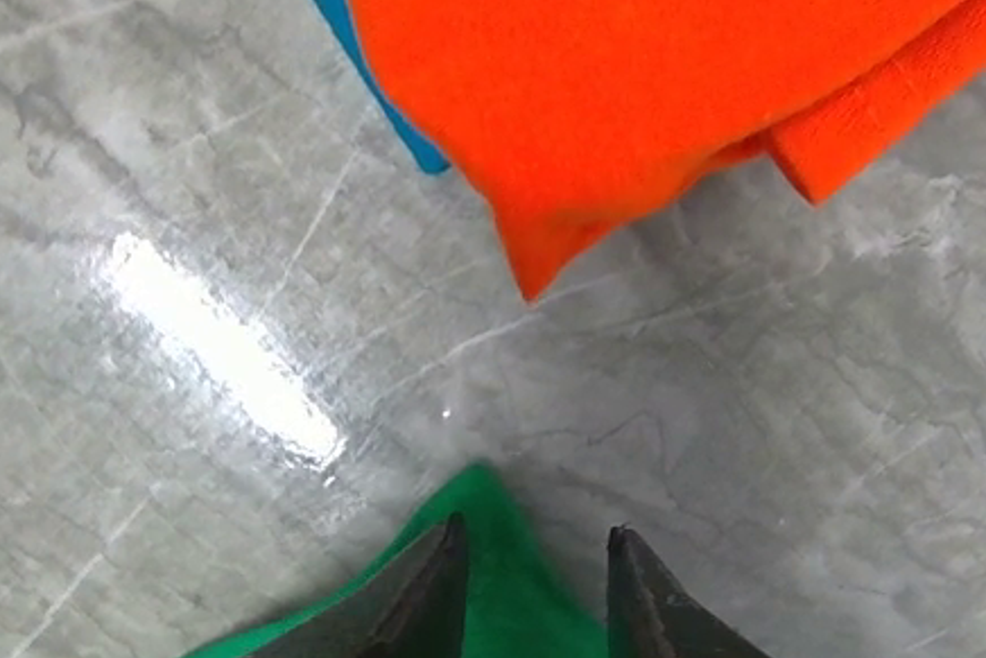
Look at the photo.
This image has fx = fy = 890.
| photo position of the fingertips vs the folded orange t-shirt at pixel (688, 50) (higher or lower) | lower |
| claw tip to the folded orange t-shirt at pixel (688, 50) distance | 0.082 m |
